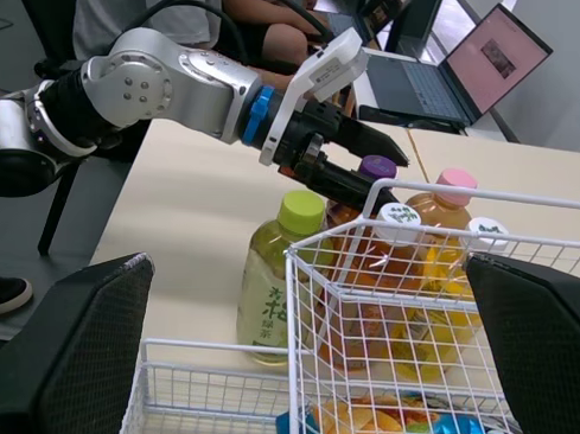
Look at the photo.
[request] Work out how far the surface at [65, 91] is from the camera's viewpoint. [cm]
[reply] 36 centimetres.
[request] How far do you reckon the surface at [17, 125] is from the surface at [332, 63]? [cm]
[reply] 26 centimetres.
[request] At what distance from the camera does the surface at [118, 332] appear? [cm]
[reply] 8 centimetres.
